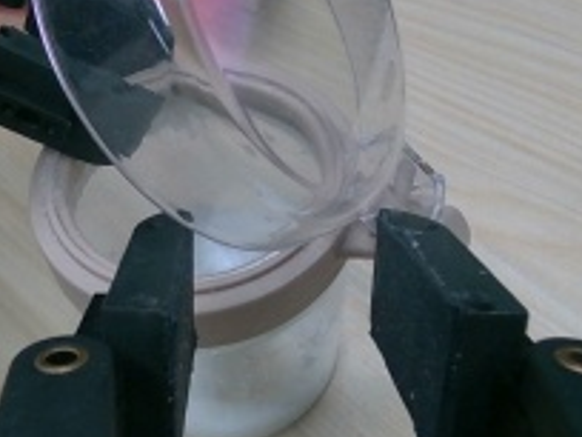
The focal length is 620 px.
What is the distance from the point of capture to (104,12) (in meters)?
0.103

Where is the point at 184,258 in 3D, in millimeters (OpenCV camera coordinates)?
(-15, 6, 85)

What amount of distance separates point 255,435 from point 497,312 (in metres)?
0.138

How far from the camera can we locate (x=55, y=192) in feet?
0.507

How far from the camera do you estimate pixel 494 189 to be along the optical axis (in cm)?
26.2

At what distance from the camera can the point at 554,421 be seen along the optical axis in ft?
0.212

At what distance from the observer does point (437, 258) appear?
0.087m

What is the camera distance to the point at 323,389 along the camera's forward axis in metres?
0.204

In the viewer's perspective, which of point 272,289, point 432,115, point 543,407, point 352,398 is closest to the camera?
point 543,407

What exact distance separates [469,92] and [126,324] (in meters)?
0.259

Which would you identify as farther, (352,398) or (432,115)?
(432,115)

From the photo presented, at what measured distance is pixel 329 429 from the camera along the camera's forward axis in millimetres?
202

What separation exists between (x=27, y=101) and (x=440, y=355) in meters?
0.109

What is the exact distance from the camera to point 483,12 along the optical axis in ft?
1.094

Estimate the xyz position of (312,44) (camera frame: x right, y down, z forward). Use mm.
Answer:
(3, -27, 96)

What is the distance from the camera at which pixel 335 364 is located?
8.25 inches

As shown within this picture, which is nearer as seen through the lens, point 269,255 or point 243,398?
point 269,255

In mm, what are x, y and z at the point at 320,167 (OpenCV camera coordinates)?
(5, -8, 102)

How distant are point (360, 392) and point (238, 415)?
0.048m

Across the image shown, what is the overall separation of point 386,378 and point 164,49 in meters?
0.145

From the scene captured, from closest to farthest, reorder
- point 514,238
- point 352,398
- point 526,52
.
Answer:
1. point 352,398
2. point 514,238
3. point 526,52

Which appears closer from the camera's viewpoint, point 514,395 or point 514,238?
point 514,395
